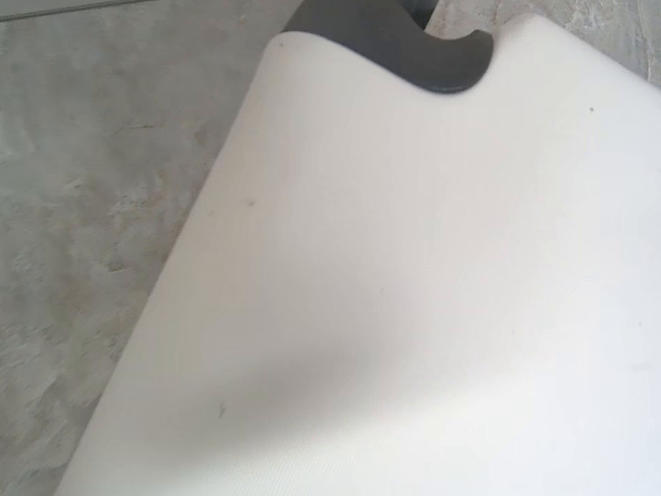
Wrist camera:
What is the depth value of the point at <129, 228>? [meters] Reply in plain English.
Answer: Relative to the camera, the point at <129, 228> sits at a depth of 0.352 m.
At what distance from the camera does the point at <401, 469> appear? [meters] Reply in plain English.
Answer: The point at <401, 469> appears at a camera distance of 0.141 m.
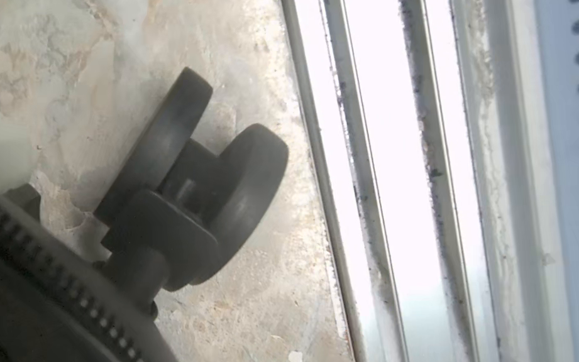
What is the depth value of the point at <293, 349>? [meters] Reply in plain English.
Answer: Relative to the camera, the point at <293, 349> sits at a depth of 0.192 m.
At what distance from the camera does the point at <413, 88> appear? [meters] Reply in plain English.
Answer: The point at <413, 88> appears at a camera distance of 0.190 m.
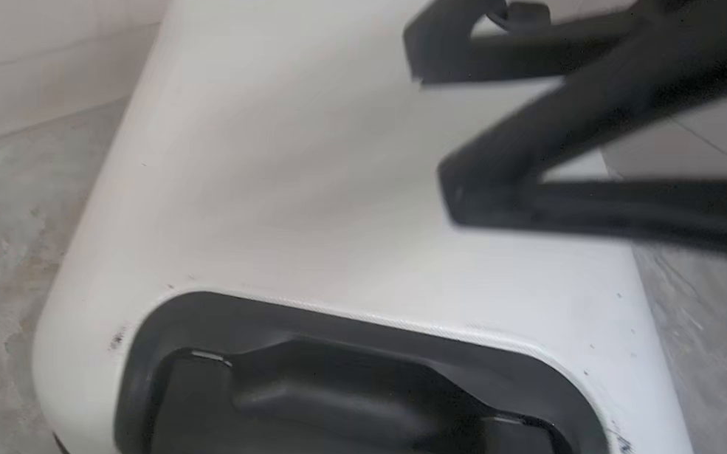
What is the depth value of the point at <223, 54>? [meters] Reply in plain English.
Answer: Relative to the camera, the point at <223, 54> sits at a depth of 0.301 m.
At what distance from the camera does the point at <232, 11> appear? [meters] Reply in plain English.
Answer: The point at <232, 11> appears at a camera distance of 0.336 m.
